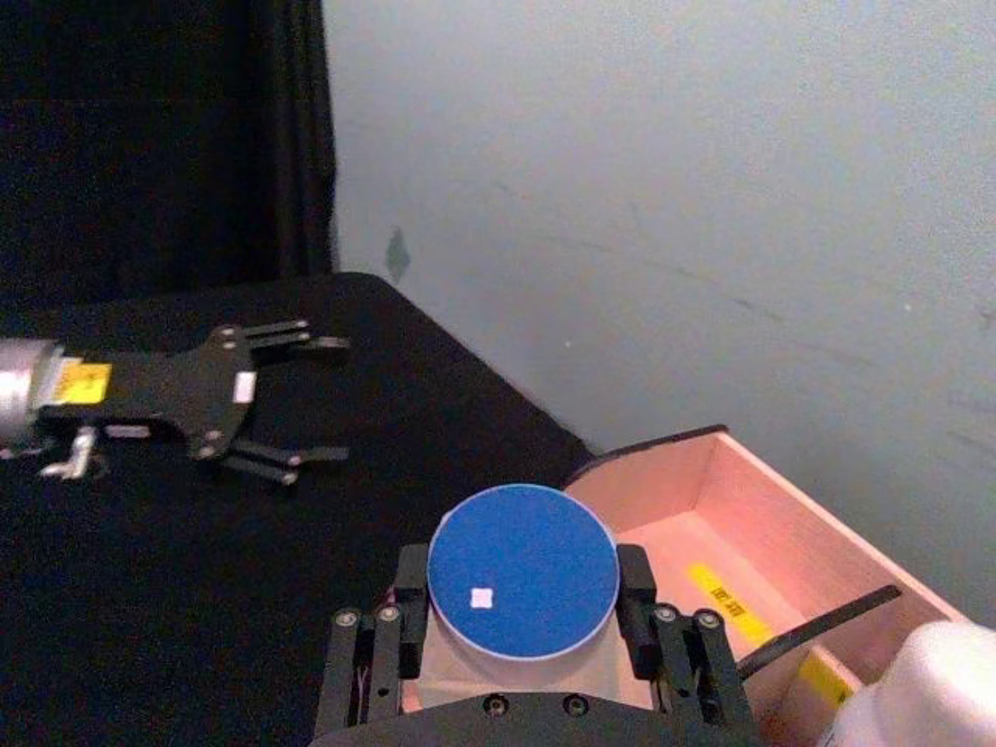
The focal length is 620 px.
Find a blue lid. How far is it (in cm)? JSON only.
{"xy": [523, 567], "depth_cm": 14.7}
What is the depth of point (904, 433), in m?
0.32
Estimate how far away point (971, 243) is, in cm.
27.3
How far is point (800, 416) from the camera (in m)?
0.36
